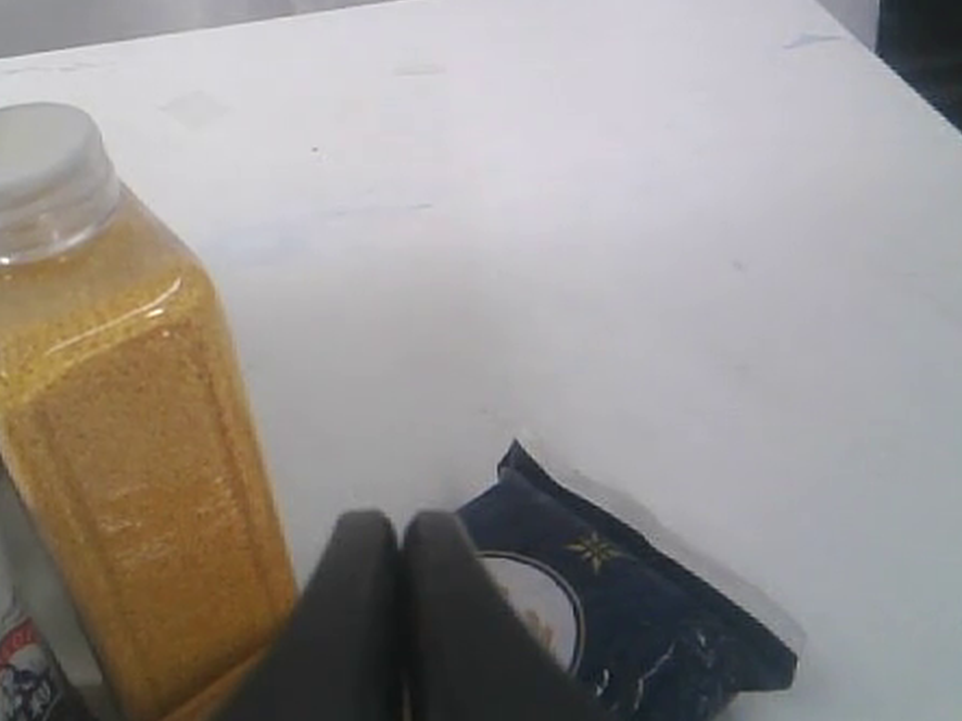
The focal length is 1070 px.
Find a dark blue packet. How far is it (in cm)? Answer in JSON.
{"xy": [624, 615], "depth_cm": 26.4}
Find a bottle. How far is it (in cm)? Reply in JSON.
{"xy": [83, 322], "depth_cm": 21.9}
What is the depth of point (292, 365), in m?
0.399
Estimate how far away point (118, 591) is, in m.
0.248
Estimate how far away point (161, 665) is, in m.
0.265
